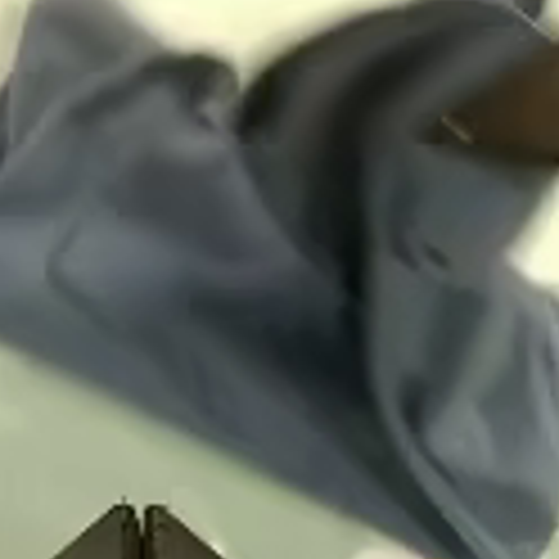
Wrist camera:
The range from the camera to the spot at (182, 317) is 47.8 cm.
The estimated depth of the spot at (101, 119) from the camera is 46.9 cm.
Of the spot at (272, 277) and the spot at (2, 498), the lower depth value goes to the spot at (2, 498).
